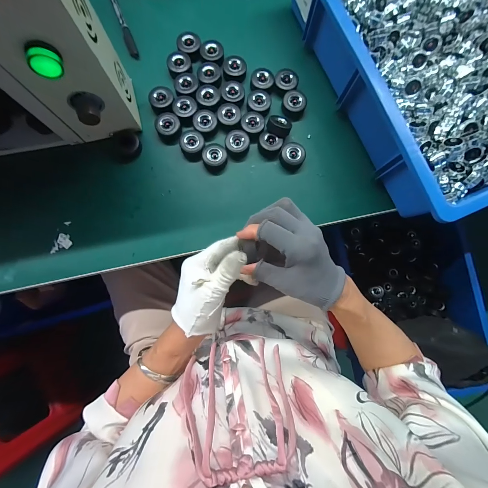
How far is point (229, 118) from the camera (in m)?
0.367
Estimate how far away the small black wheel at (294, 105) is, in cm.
38.5
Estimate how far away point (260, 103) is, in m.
0.372
